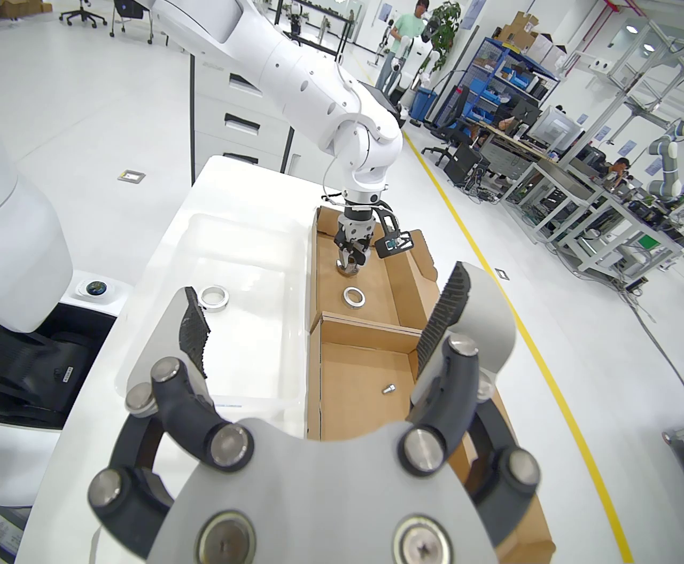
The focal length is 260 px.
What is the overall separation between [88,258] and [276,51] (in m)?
1.40

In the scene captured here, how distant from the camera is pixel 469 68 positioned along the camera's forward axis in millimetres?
3998

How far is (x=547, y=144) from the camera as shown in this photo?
11.754 feet

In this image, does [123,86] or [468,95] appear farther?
[468,95]

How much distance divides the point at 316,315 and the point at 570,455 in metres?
1.89

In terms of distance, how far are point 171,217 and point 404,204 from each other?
2076mm

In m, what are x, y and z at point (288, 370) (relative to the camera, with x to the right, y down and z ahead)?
(-0.066, 0.158, 0.409)

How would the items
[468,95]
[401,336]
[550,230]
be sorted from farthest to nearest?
[468,95], [550,230], [401,336]

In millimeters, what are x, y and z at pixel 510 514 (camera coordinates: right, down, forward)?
(42, 56, 54)

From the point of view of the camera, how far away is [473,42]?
4.04m

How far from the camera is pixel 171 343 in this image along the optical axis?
8.7 centimetres

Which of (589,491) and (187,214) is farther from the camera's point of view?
(589,491)

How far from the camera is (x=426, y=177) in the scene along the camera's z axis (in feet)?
11.06

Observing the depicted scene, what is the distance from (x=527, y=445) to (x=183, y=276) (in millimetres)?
1800

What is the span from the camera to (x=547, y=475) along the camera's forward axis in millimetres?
1190

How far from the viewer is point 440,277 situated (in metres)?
1.99

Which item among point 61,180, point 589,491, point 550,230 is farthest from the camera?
point 550,230

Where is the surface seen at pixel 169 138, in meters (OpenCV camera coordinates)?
(-1.324, -1.111, 2.095)

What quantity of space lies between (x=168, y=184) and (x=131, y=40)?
11.735 ft

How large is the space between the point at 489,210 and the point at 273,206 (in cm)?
357.4

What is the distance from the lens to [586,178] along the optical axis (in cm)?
327.9

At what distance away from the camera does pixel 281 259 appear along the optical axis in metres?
0.56

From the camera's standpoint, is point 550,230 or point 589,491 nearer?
point 589,491
